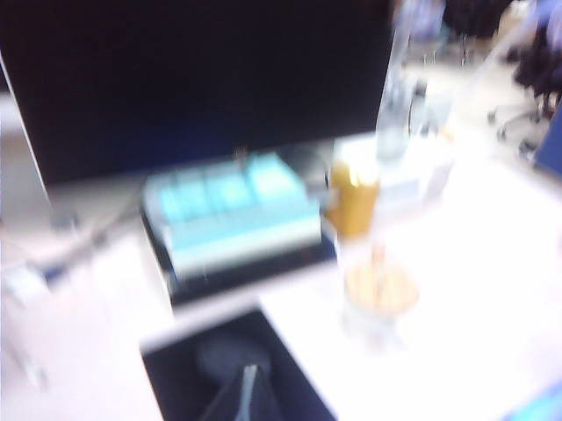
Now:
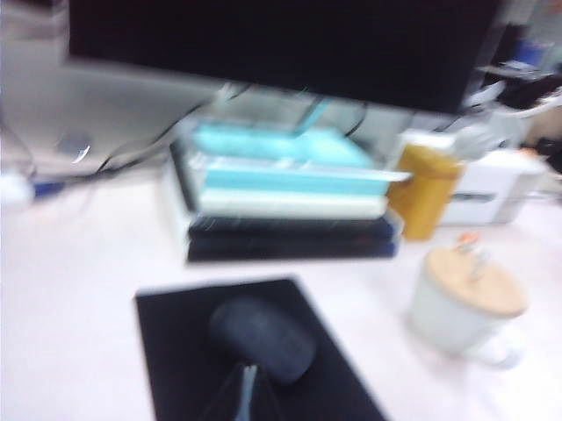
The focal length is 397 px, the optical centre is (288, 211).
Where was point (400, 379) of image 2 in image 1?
[337, 366]
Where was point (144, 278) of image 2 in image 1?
[145, 331]
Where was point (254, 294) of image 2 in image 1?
[227, 324]
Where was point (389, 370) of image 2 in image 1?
[329, 361]
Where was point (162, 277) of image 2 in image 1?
[158, 327]
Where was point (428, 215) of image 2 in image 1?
[359, 217]
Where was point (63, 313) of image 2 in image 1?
[95, 375]
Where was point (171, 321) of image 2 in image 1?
[170, 362]
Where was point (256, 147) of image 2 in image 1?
[209, 200]
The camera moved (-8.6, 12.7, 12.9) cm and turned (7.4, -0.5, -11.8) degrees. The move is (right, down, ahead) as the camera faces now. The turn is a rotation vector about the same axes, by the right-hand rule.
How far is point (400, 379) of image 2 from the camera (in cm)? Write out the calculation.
Same point in image 1: (337, 366)
Lens distortion: small
Without the rotation = (337, 366) rotated by (-7.4, 0.5, 11.8) degrees = (303, 436)
Parallax in x = 303 - 400 = -97 px
Pixels from centre = 303 - 288 = 15 px
Depth = (focal length * move right - pixels from centre * move ahead) / parallax = (397 * (-8.6) - 15 * 12.9) / (-97) = (-3414.2 - 193.5) / (-97) = -3607.7 / (-97) = 37.2 cm
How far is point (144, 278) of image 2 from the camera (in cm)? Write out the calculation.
Same point in image 1: (145, 331)
Lens distortion: small
Without the rotation = (145, 331) rotated by (-7.4, 0.5, 11.8) degrees = (115, 355)
Parallax in y = 355 - 278 = 77 px
Pixels from centre = 355 - 211 = 144 px
Depth = (focal length * move down - pixels from centre * move ahead) / parallax = (397 * 12.7 - 144 * 12.9) / 77 = (5041.9 - 1857.6) / 77 = 3184.3 / 77 = 41.4 cm
